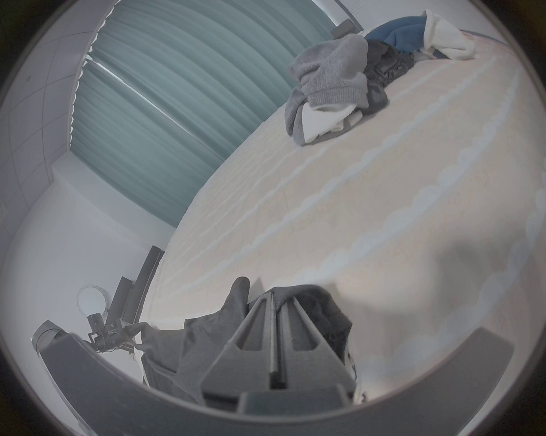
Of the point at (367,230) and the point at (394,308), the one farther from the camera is the point at (367,230).
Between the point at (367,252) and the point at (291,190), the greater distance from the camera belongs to the point at (291,190).
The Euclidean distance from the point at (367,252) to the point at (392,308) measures 4.2 centimeters.
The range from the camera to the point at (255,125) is 122.7 centimeters.
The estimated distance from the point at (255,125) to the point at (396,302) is 149.3 centimeters.
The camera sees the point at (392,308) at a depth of 6.3 centimeters.
